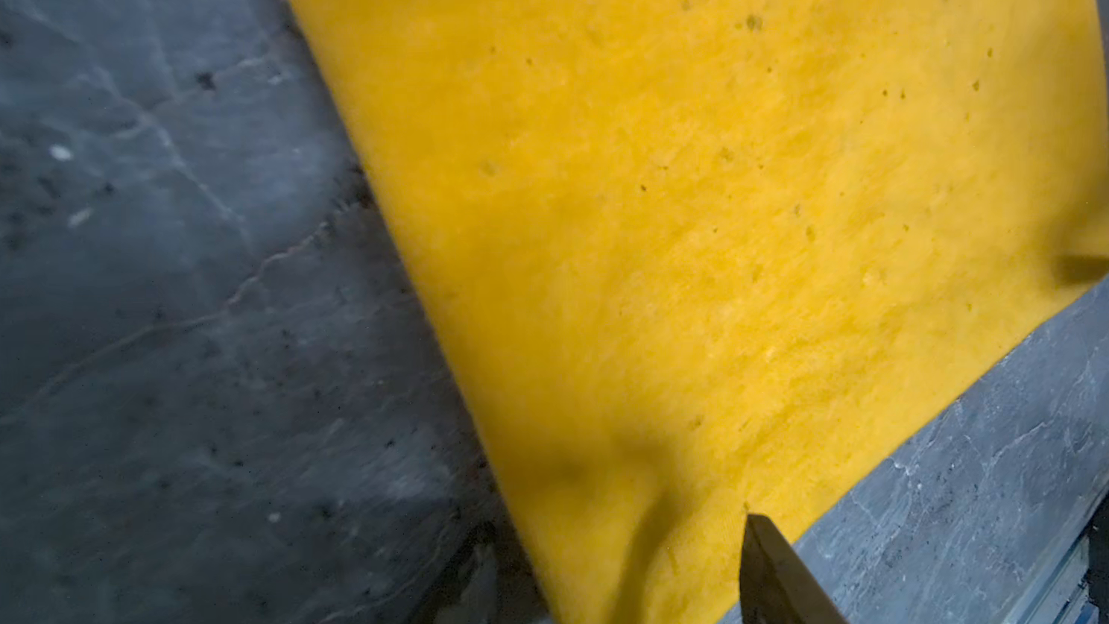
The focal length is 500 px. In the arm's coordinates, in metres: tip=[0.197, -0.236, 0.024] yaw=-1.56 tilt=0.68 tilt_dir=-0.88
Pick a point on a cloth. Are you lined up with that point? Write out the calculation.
Cloth: pixel (718, 83)
Spot straight below the gripper: (619, 552)
Gap right in the picture ≈ 0.019 m
Gap up in the picture ≈ 0.084 m
Picture right, in the arm's axes = (cos(yaw), sin(yaw)) = (cos(-1.56), sin(-1.56)) = (0.011, -1.000)
Picture up, in the arm's axes = (-sin(yaw), cos(yaw)) = (1.000, 0.011)
Move = gap right × picture right + gap up × picture up = 0.019 × (0.011, -1.000) + 0.084 × (1.000, 0.011) = (0.084, -0.018) m
New position = tip + move = (0.197, -0.236) + (0.084, -0.018) = (0.281, -0.254) m
Length of the move = √(0.084² + (-0.018)²) = 0.086 m
Lined up (within 0.02 m)? 0.086 ≥ 0.02, so no
